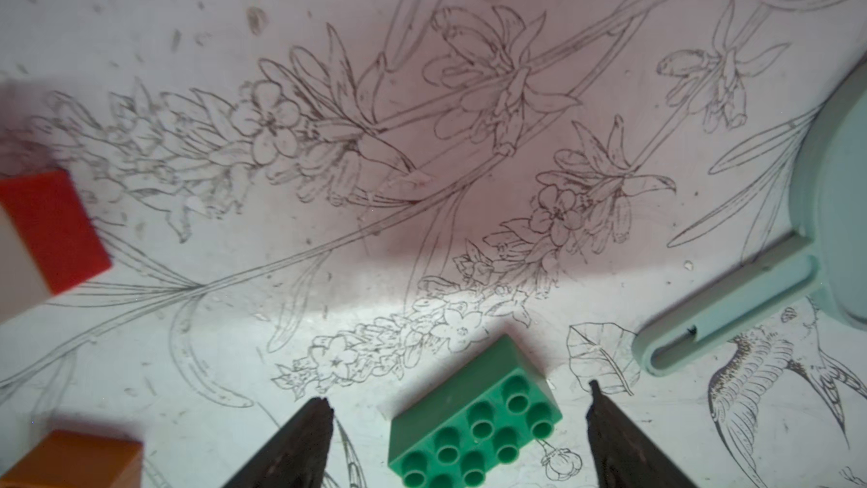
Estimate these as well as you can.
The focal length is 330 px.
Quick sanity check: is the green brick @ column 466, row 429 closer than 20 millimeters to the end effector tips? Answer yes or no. no
